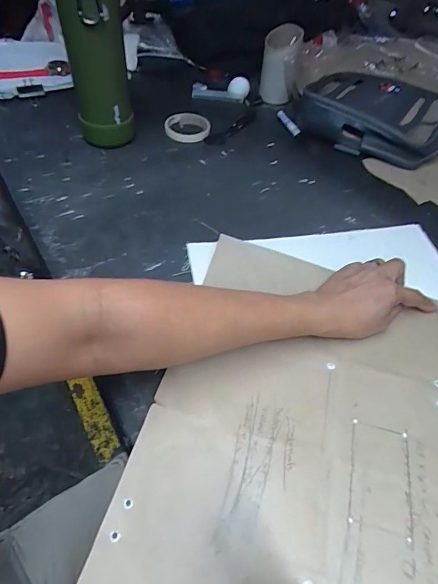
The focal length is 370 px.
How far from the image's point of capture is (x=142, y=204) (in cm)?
58.3

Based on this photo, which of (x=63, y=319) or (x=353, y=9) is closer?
(x=63, y=319)

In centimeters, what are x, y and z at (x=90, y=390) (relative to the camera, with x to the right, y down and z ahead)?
(-44.3, 33.9, 129.3)

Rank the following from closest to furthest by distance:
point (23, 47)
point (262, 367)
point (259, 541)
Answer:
point (259, 541) < point (262, 367) < point (23, 47)

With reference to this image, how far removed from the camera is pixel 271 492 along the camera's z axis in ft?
1.081

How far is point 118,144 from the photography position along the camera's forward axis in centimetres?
67.6

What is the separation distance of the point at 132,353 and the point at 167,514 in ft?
0.463

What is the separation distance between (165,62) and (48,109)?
31.2 cm

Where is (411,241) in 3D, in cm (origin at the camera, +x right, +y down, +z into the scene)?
(28.7, -7.6, 55.7)

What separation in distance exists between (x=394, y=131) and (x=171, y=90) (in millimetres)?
546

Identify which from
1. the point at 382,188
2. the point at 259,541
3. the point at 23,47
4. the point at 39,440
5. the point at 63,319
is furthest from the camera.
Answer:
the point at 39,440

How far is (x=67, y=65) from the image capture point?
0.883m

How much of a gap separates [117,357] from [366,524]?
0.253 m

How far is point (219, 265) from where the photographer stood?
1.580 feet

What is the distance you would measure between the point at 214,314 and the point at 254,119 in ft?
1.989

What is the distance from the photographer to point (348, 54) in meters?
0.968

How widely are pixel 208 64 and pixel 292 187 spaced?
0.482m

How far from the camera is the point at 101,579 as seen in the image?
0.953 ft

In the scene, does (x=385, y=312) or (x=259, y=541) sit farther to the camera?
(x=385, y=312)

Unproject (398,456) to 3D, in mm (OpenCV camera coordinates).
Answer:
(172, 158, 360)

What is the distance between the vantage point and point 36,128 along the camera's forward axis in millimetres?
721

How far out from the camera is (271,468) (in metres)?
0.342

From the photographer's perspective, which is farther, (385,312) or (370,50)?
(370,50)
